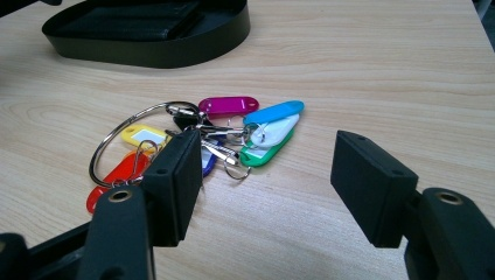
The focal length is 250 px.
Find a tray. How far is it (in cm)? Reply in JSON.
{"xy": [145, 53], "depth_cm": 26.2}
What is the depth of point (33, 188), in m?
0.179
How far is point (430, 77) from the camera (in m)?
0.201
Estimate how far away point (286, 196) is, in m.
0.147
